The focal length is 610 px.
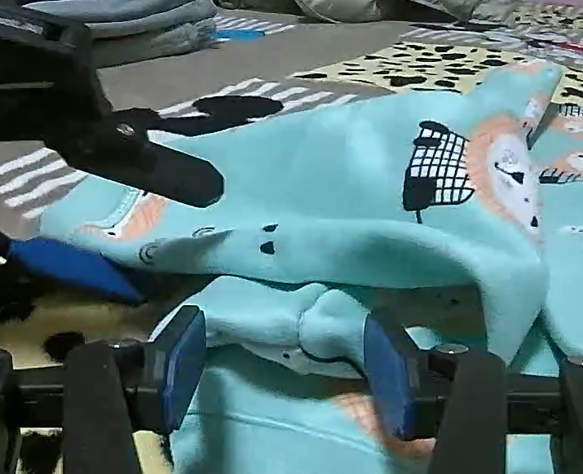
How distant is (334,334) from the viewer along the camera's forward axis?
0.526 ft

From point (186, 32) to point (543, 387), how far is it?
617mm

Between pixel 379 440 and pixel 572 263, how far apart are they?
0.09 meters

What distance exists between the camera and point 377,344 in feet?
0.40

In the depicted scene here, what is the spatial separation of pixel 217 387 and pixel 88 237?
97 millimetres

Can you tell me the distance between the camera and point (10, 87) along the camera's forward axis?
0.15m

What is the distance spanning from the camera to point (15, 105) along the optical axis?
158 mm

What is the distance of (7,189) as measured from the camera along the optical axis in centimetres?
31.5

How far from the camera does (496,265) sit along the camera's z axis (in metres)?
0.14

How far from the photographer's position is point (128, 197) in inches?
10.77

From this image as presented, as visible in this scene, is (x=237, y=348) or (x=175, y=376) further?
(x=237, y=348)

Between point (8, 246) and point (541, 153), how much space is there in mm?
294

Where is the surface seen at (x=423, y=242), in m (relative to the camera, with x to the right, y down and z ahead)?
(0.033, 0.002, 0.151)

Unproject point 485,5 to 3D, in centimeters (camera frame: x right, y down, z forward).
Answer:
(31.5, -36.7, 89.2)

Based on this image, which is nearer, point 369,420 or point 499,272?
point 499,272

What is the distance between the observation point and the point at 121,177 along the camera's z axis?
19.0 cm

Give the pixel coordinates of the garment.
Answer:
[462, 214]

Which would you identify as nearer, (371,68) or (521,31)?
(371,68)
